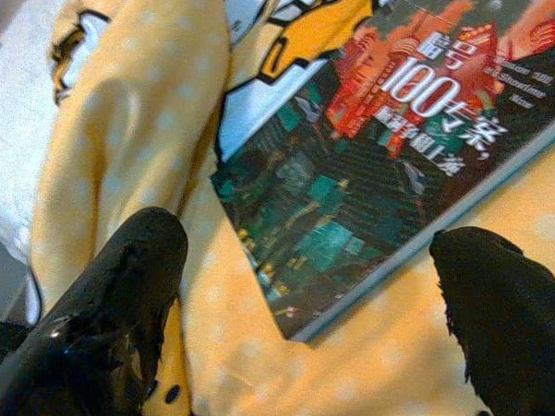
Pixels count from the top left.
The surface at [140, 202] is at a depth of 24 cm.
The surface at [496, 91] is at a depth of 17 cm.
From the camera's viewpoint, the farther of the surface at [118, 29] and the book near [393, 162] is the surface at [118, 29].
